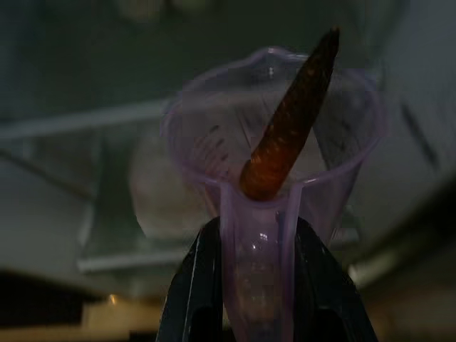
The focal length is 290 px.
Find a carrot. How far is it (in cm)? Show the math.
Pixel: (288, 127)
Edges: (279, 105), (312, 123)
Span in the image = sqrt((312 - 279)^2 + (123 - 105)^2) = 38 px
Real span: about 1.2 cm
Distance from the camera = focal length * real span / span in the image = 290 * 1.2 / 38 = 9.2 cm
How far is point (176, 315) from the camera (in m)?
0.065
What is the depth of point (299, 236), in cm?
8.4
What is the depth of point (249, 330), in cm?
10.0
